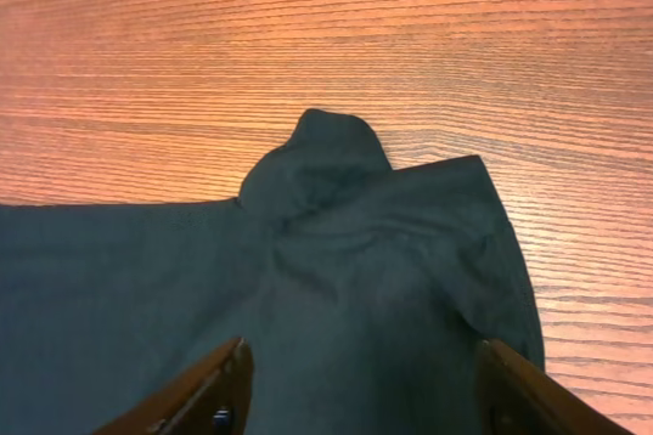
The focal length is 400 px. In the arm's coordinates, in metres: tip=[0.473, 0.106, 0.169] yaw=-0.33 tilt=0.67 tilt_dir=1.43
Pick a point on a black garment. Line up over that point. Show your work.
Black garment: pixel (353, 266)
Where the gripper would land: (401, 325)
Error right in the picture ≈ -0.034 m
Error up in the picture ≈ 0.039 m
Picture right, in the arm's axes = (cos(yaw), sin(yaw)) = (cos(-0.33), sin(-0.33)) = (0.946, -0.324)
Picture up, in the arm's axes = (-sin(yaw), cos(yaw)) = (0.324, 0.946)
Move = error right * picture right + error up * picture up = -0.034 * (0.946, -0.324) + 0.039 * (0.324, 0.946) = (-0.020, 0.048) m
Goal = tip + move = (0.473, 0.106) + (-0.020, 0.048) = (0.453, 0.154) m
Length of the move = sqrt((-0.020)^2 + 0.048^2) = 0.052 m
Lined up to begin with (within 0.02 m)? 0.052 >= 0.02, so no
